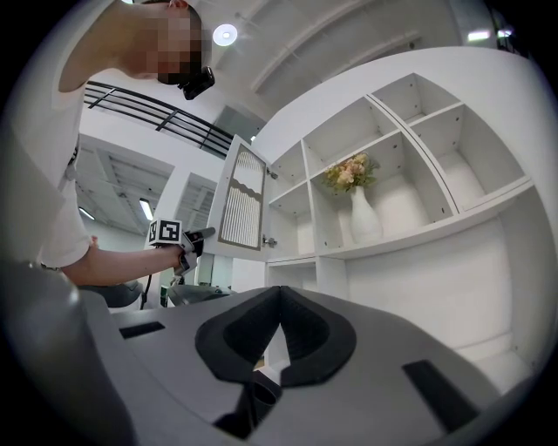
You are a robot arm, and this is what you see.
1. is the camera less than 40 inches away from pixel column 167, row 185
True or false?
false
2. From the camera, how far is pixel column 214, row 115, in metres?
2.383 metres
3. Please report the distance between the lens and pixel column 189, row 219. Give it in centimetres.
306.5 centimetres
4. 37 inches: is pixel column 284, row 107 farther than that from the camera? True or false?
true
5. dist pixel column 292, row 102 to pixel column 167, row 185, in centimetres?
207.6 centimetres
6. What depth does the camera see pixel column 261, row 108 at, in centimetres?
317.6 centimetres
